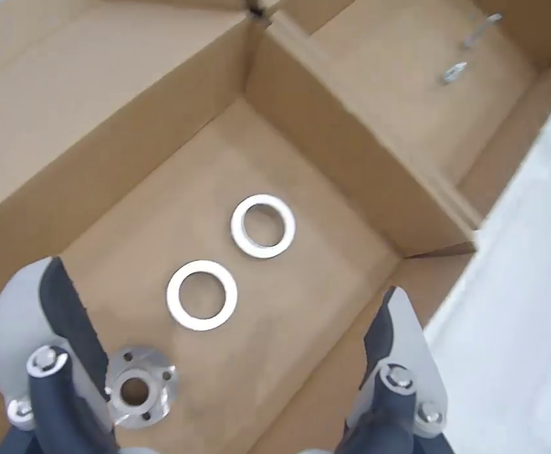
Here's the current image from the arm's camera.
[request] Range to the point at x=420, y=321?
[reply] 0.213 meters
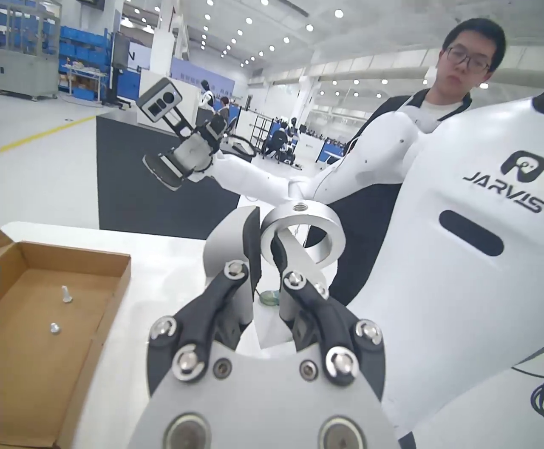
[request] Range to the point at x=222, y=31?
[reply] 5.620 meters
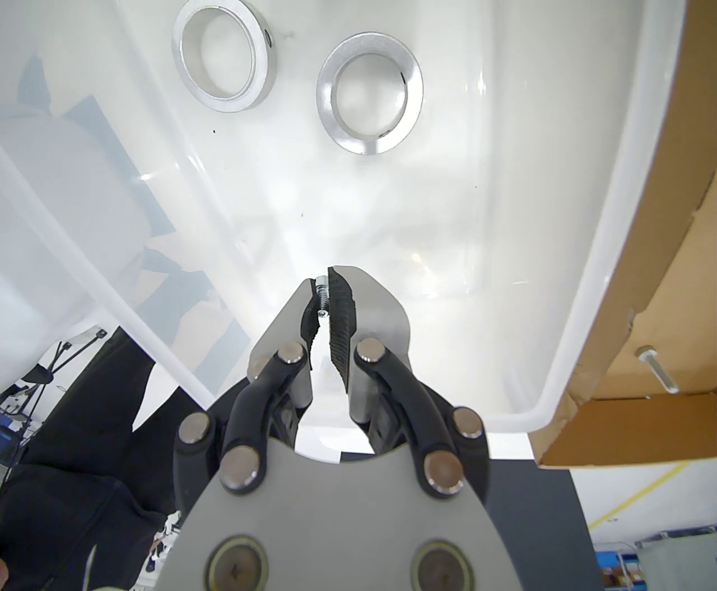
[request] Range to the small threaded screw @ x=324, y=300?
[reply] 0.128 meters
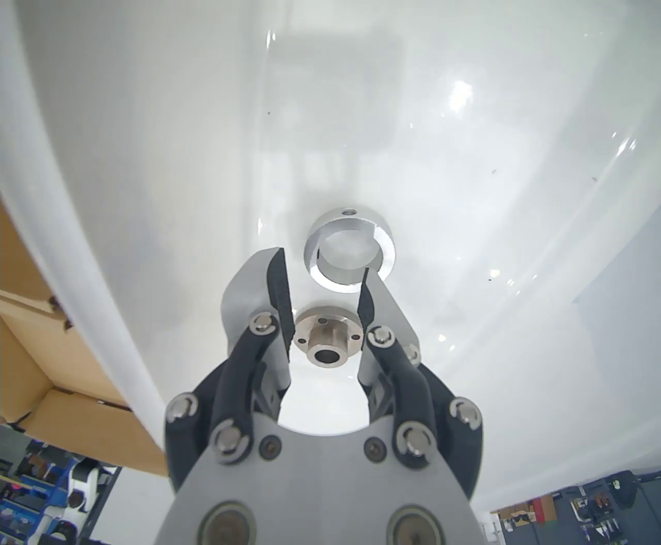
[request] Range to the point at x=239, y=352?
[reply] 0.077 meters
